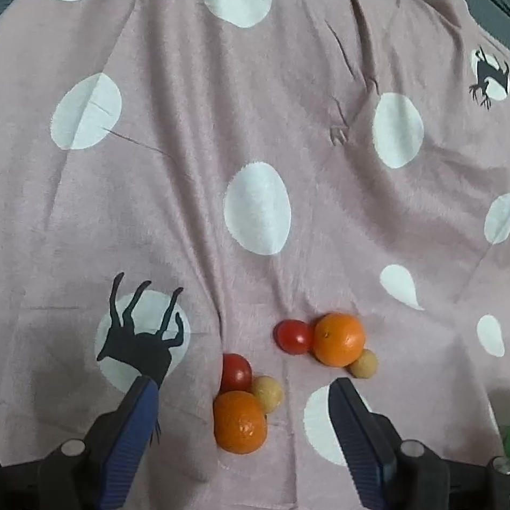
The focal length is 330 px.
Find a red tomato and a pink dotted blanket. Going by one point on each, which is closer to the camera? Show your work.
Red tomato: at (291, 336), depth ~ 26.5 cm
Pink dotted blanket: at (192, 190), depth ~ 22.5 cm
Compare the depths: 22.5 < 26.5
Closer to the camera: pink dotted blanket
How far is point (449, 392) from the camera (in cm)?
27.7
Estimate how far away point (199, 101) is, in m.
0.22
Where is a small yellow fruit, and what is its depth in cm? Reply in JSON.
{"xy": [267, 393], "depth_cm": 22.1}
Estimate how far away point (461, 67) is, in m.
0.22
